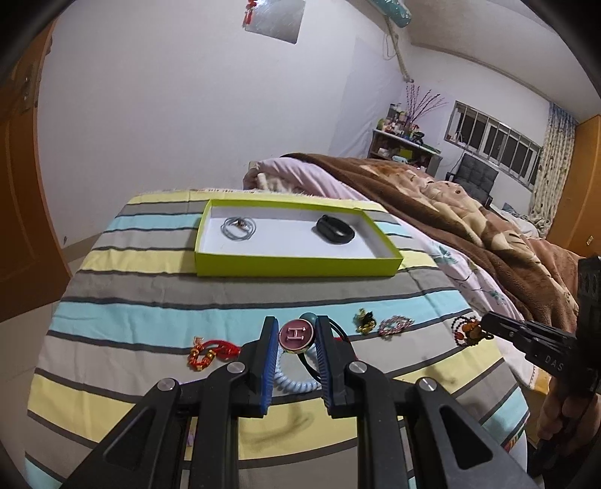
Point 242,103 is how far from the camera, in cm? Just the number.

110.7

Find how much deeper point 384,100 is than point 193,142 in this image. Use cm. Just the number.

88.6

Which one is less deep in the scene, point 405,132 or point 490,231?

point 490,231

Which is more close to camera, point 467,378 or point 366,114?

point 467,378

How far is point 384,100 from point 405,132, in cm? Just the number.

44.9

Report the point-to-point distance between point 242,103 and point 193,142. Use cm. Just the number.

37.7

